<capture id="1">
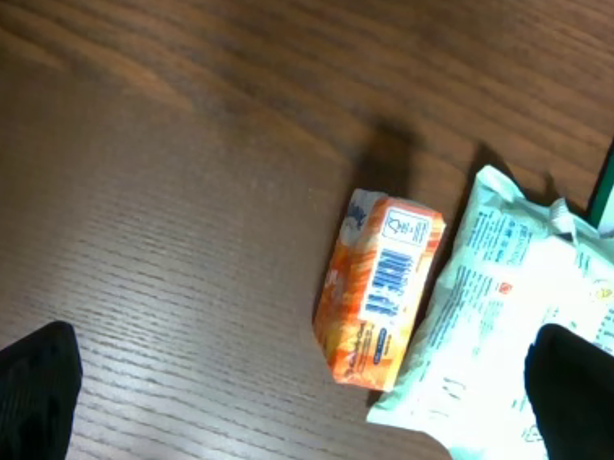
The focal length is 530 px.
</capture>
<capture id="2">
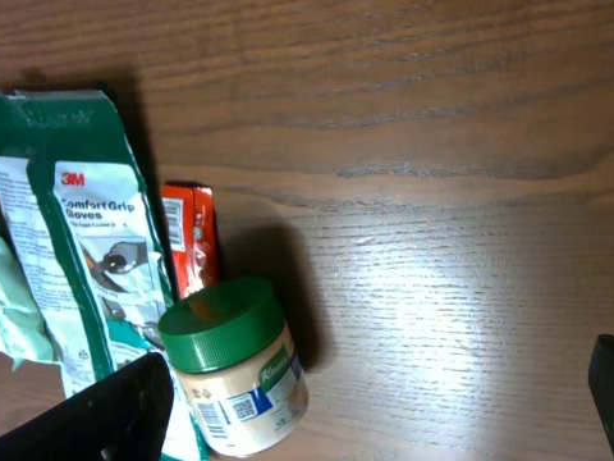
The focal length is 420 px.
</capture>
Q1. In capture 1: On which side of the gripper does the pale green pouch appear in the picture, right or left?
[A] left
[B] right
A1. [B] right

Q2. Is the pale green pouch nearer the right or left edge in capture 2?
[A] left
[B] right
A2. [A] left

